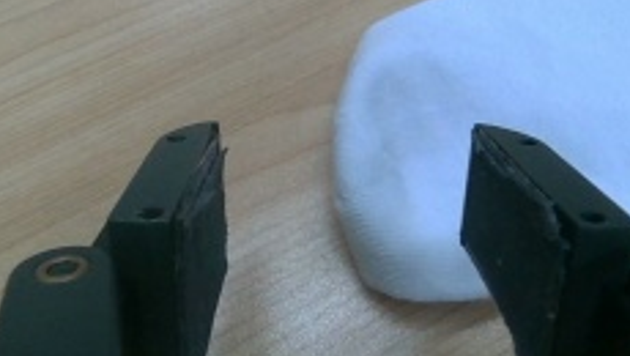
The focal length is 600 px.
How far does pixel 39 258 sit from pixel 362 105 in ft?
0.284

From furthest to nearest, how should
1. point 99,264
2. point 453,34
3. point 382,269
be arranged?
point 453,34 → point 382,269 → point 99,264

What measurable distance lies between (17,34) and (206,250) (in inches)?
4.27

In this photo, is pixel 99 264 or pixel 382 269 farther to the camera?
pixel 382 269

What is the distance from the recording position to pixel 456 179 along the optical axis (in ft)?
0.451

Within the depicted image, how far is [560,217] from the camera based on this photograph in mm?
77

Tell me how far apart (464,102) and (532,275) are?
0.067 metres

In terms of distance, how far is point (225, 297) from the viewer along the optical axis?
0.130m

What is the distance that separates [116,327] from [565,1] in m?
0.139

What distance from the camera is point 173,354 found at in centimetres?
7.9

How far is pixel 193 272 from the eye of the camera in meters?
0.083

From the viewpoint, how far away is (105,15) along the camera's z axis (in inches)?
6.47

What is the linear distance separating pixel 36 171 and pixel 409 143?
0.296 ft

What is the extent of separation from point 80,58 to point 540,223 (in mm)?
127

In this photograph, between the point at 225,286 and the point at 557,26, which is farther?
the point at 557,26

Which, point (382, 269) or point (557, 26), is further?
point (557, 26)

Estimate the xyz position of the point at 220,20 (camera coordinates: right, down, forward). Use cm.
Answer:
(-2.6, -4.3, 16.3)

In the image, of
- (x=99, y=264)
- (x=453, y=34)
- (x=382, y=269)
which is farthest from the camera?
(x=453, y=34)

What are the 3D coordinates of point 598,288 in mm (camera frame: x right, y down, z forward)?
(36, 14, 76)

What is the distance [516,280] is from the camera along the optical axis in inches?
3.49

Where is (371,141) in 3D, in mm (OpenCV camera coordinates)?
(13, -9, 139)

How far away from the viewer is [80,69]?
0.513ft

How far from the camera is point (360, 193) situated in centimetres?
13.3
